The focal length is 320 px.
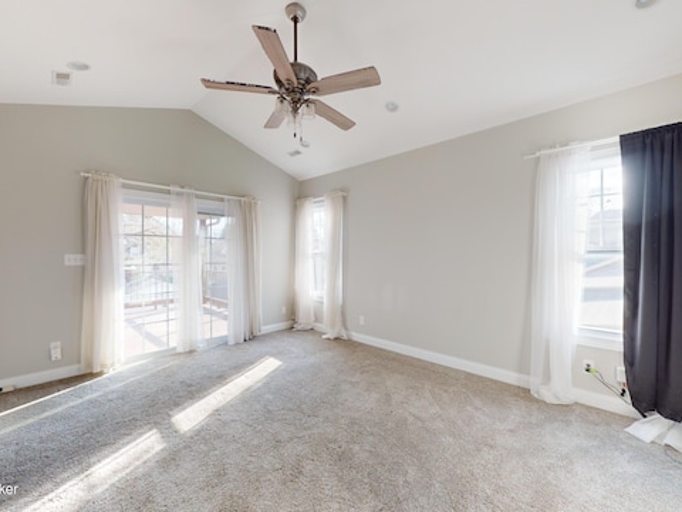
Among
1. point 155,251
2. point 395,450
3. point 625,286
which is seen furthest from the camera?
point 155,251

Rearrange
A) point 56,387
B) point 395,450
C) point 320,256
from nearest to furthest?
point 395,450 < point 56,387 < point 320,256

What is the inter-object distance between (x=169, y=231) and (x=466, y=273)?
3.65 metres

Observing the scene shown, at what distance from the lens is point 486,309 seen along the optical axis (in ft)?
11.2

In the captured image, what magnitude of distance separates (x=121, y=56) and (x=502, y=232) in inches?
148

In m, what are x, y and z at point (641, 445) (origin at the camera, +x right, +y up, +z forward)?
(2.09, -1.32, 2.24)

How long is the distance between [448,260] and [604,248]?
140cm

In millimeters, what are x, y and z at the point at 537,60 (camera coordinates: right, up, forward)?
(1535, 1525, 2508)

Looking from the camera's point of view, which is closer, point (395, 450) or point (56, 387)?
point (395, 450)

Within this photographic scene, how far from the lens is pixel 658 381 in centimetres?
241

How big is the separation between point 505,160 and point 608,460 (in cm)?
259

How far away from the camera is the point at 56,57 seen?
241cm

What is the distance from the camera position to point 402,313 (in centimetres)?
420

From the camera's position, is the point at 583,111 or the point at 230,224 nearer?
the point at 583,111

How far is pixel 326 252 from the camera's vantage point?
16.4 feet

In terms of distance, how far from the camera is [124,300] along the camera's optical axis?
3676 millimetres

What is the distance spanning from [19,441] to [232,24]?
3401 millimetres

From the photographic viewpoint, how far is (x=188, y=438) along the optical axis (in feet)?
7.43

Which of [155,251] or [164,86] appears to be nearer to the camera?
[164,86]

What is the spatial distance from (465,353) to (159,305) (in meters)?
3.73

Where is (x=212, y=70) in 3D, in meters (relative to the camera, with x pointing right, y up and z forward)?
(-1.26, 1.81, 3.12)

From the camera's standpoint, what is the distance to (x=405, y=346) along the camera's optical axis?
416cm

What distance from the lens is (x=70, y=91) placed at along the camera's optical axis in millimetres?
2955
